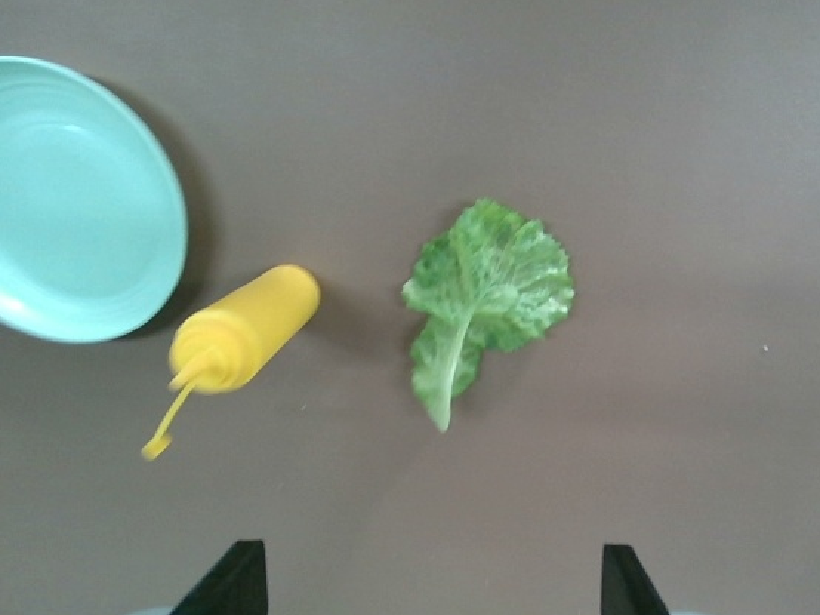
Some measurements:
Q: When the yellow squeeze bottle is moved to the mint green plate located at column 93, row 217, does it go right or left in the photo?
(1) left (2) right
A: 1
Q: From the camera's view, to reach the lettuce leaf, which way must the yellow squeeze bottle travel horizontally?
(1) left (2) right
A: 2
Q: Vertical direction only, in the image: which way is the yellow squeeze bottle from the mint green plate located at column 93, row 217, up or down?
(1) up (2) down
A: 2
Q: Based on this camera view, which vertical direction (down or up) decreases the gripper's distance from the lettuce leaf?
(1) up (2) down
A: 1
